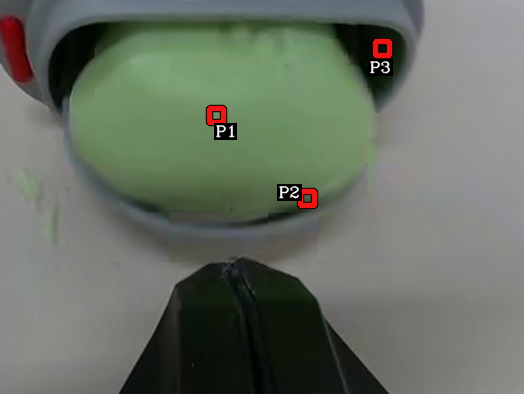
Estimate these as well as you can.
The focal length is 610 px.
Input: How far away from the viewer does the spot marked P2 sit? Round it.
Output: Its depth is about 11 centimeters.
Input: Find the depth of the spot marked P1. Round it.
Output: The depth is 9 centimeters.
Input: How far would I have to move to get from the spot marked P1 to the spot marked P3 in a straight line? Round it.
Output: Around 3 centimeters.
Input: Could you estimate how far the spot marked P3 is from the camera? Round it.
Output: That's 11 centimeters.
